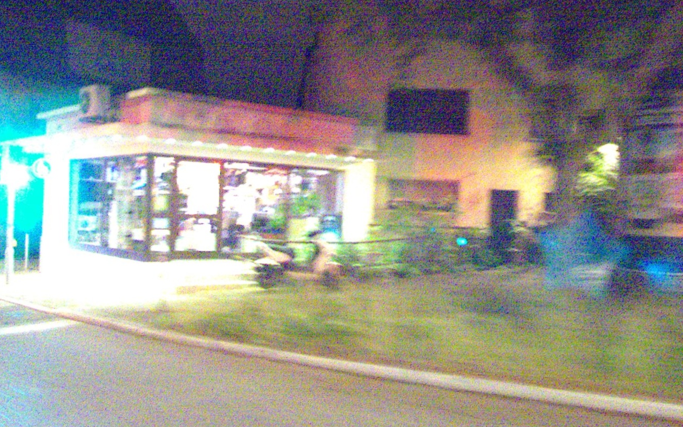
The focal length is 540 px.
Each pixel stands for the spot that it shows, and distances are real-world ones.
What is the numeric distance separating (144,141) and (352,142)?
532cm

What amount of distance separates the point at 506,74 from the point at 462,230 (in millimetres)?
6961

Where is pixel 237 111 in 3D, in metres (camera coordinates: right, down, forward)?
(-2.33, -2.22, 11.86)

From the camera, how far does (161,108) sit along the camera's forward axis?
10814 millimetres

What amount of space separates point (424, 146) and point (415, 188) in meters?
1.20

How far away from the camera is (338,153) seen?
12.1 m

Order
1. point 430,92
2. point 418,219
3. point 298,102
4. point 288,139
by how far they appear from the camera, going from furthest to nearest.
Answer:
1. point 298,102
2. point 430,92
3. point 418,219
4. point 288,139

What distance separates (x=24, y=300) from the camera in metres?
9.65

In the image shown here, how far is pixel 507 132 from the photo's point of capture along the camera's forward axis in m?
15.8

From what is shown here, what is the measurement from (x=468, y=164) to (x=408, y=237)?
3606 millimetres

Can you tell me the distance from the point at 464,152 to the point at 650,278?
21.7 ft

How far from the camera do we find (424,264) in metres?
12.3

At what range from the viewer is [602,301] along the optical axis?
6646mm

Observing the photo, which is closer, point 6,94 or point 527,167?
point 527,167

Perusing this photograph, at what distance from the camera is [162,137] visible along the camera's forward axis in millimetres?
9656

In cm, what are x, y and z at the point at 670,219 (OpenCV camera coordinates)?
(567, 9, 991)

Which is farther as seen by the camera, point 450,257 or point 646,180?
point 450,257

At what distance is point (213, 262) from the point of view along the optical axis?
36.7ft

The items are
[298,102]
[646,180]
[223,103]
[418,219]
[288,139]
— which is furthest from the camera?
[298,102]

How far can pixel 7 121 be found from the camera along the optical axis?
18.9 metres

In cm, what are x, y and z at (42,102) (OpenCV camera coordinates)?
(-1163, -420, 1994)

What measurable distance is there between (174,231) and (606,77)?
14.8 meters
